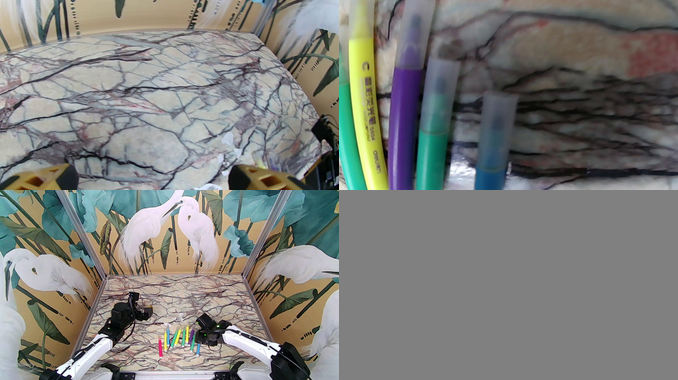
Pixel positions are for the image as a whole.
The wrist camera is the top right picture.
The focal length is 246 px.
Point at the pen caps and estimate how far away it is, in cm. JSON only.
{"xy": [496, 129], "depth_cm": 11.2}
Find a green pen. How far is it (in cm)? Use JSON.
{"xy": [431, 169], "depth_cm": 11.9}
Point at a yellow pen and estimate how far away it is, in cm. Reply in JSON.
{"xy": [365, 115], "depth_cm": 12.1}
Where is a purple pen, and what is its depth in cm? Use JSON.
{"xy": [405, 132], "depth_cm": 11.8}
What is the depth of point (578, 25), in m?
0.103
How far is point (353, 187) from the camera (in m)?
0.134
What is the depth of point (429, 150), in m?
0.116
